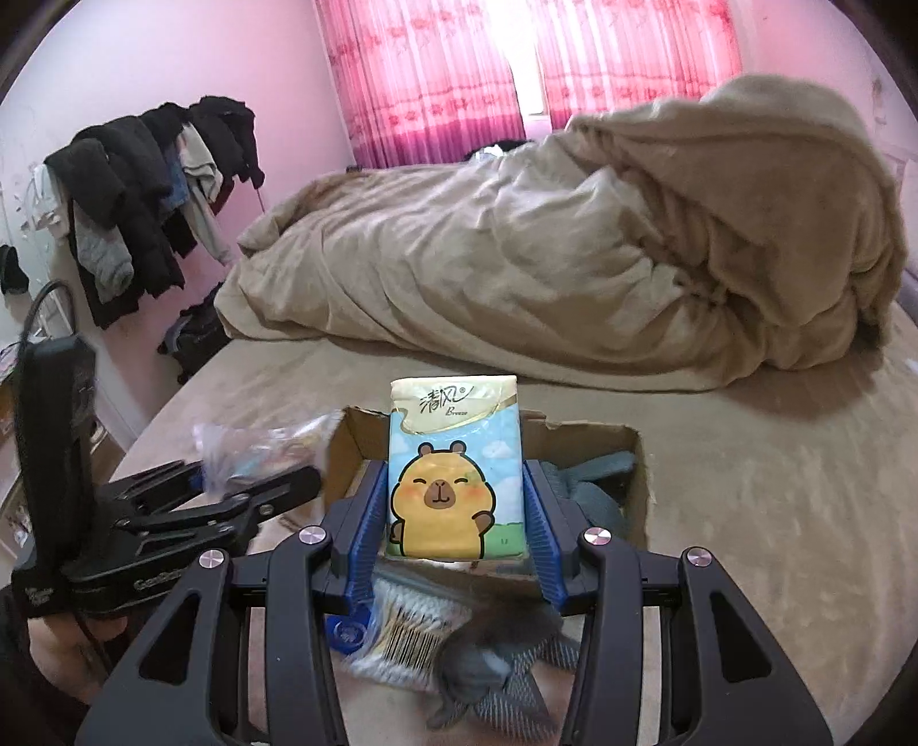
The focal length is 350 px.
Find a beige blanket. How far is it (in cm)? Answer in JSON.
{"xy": [664, 244], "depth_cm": 32.5}
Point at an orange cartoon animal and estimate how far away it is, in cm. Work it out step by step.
Pixel: (441, 496)
Edge pixels: (391, 498), (494, 501)
Size in the image = sqrt((494 - 391)^2 + (501 - 498)^2) = 103 px
Physical size: about 3.2 cm
Depth = focal length * physical size / size in the image = 350 * 3.2 / 103 = 10.9 cm
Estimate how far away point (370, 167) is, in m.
2.473
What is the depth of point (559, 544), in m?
0.072
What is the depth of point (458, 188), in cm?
55.6
